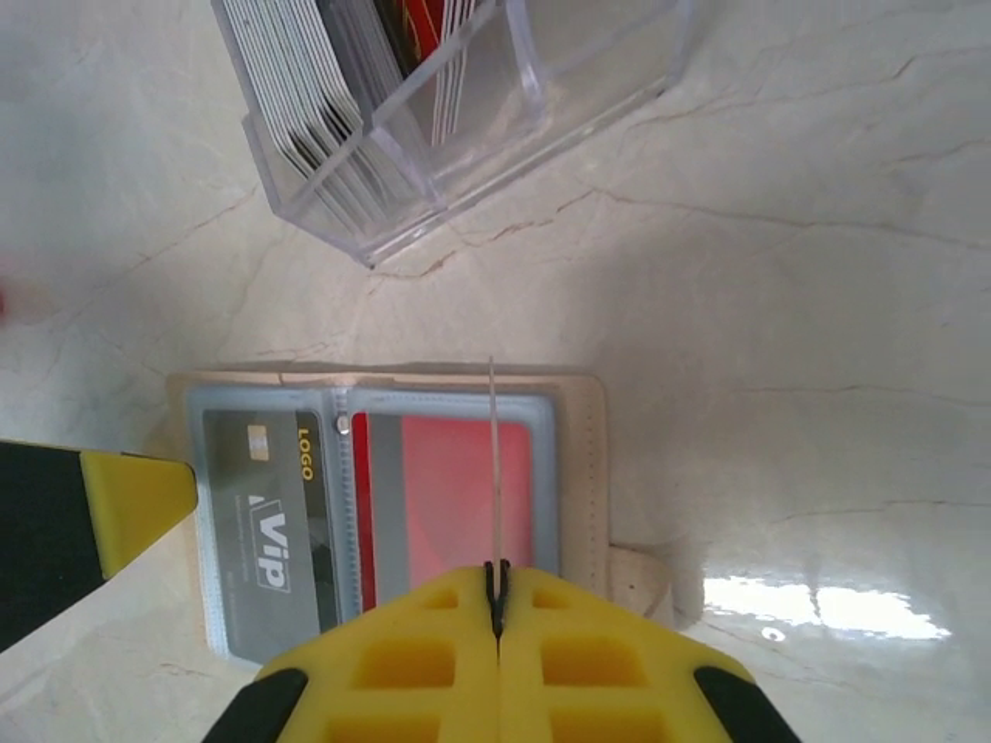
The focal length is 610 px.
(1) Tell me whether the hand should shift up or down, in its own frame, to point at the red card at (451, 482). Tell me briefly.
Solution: It's down in the gripper's frame.
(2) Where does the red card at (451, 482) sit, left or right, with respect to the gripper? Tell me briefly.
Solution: Left, no doubt.
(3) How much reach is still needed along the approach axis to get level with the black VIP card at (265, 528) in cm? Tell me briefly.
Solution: Roughly 8.2 cm.
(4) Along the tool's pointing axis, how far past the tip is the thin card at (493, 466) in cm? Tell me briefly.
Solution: I'd say 5.8 cm.
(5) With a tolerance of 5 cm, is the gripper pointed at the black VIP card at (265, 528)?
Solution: no
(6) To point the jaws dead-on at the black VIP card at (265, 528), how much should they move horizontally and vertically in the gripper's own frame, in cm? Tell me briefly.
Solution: It's 7.2 cm to the left and 5.6 cm down.
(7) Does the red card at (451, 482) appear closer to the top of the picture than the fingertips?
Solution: Yes.
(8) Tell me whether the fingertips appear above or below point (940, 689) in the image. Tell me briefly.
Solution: In the image, the fingertips are above point (940, 689).
